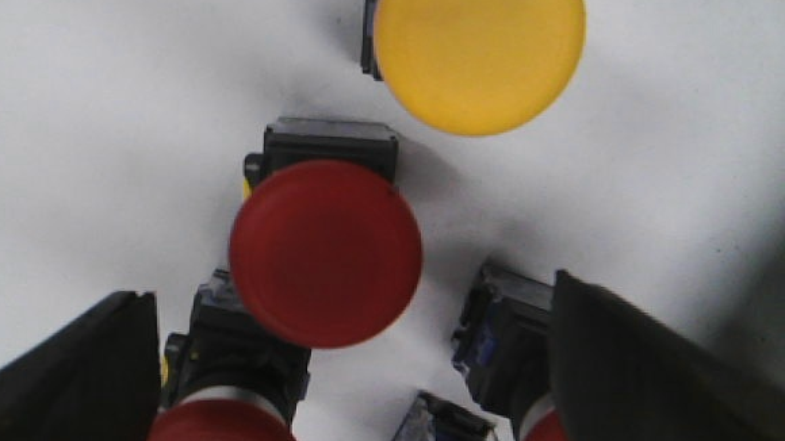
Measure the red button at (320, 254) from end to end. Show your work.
Physical size ≈ 3.8 cm
Opposite edges: (230, 254), (421, 254)
Apparent size = 421 − 230 = 191 px
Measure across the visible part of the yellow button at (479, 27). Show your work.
Physical size ≈ 3.8 cm
Opposite edges: (374, 27), (584, 27)
Apparent size = 584 − 374 = 210 px
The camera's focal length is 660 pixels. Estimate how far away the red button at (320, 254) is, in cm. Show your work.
Depth = focal length × physical size ÷ apparent size = 660 × 3.8 ÷ 191 = 13.1 cm
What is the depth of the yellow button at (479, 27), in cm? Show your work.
Depth = focal length × physical size ÷ apparent size = 660 × 3.8 ÷ 210 = 11.9 cm
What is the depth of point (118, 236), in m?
0.205
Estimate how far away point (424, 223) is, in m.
0.208
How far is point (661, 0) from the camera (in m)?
0.194
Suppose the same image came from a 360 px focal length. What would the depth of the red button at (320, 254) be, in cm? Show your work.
Depth = focal length × physical size ÷ apparent size = 360 × 3.8 ÷ 191 = 7.2 cm
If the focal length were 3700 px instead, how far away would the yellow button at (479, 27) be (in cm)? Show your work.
Depth = focal length × physical size ÷ apparent size = 3700 × 3.8 ÷ 210 = 67.0 cm
